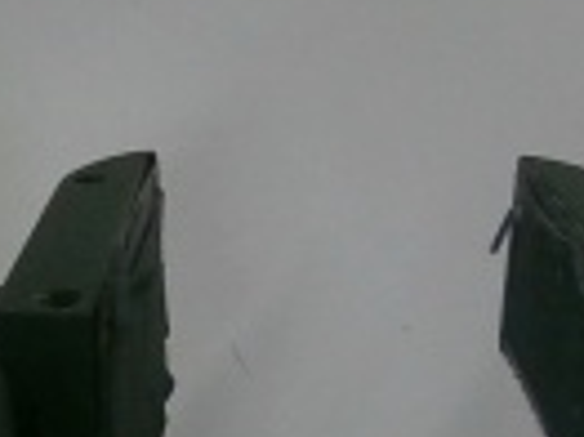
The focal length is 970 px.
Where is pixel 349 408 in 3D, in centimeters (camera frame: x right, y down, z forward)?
(1.0, 3.2, 16.5)

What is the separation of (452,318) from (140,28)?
3.11 inches

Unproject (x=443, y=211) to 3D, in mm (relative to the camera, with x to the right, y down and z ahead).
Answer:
(28, -1, 182)

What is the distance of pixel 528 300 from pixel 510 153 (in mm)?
80

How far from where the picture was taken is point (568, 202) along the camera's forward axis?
0.328 ft

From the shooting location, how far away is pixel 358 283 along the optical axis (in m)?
0.17

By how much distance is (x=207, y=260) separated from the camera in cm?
16.9

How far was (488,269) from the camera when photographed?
180 millimetres

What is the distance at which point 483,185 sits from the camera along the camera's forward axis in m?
0.19

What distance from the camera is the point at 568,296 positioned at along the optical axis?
0.319 feet

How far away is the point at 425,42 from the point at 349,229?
4.4 cm

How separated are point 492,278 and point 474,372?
0.060ft

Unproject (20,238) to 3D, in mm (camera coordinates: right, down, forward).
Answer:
(-46, 3, 164)

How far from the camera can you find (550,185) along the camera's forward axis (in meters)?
0.11

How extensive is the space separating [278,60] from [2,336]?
0.12 m

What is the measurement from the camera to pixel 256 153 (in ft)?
0.59

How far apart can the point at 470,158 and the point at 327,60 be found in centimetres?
3.3

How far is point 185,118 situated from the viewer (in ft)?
0.58
